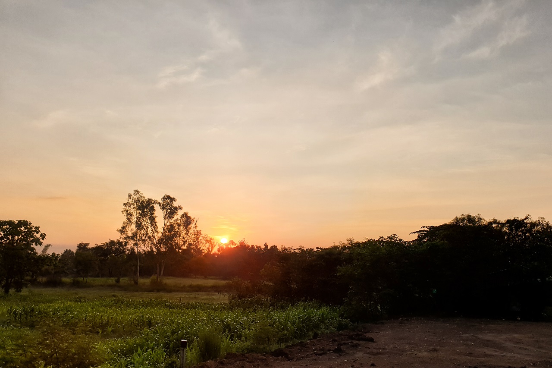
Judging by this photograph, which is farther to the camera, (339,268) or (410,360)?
(339,268)

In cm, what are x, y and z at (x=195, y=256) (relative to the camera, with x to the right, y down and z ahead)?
(-1400, 1262, 6612)

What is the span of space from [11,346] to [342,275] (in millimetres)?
12769

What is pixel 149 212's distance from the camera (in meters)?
45.7

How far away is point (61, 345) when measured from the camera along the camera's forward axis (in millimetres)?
6578

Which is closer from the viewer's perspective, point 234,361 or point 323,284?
point 234,361

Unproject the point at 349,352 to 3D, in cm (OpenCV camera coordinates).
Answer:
(175, 401, 908)

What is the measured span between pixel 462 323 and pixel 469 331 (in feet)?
5.98

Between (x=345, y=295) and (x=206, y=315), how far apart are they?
842 cm

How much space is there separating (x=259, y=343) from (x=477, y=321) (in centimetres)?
1002

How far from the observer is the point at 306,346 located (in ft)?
31.5

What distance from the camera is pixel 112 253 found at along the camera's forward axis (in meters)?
65.2

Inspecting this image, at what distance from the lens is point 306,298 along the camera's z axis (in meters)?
19.3

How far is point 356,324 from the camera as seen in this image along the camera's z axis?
13.6 m

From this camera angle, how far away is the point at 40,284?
127 ft

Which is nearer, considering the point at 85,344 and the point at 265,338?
the point at 85,344

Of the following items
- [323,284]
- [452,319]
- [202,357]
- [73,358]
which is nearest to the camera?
[73,358]

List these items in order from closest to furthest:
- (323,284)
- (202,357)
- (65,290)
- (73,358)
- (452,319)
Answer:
(73,358) < (202,357) < (452,319) < (323,284) < (65,290)

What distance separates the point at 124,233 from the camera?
1777 inches

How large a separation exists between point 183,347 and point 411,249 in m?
13.3

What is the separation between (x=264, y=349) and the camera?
8.98 m

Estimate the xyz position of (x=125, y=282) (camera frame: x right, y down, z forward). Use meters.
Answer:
(-17.35, 11.35, 44.09)

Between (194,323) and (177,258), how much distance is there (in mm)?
39393
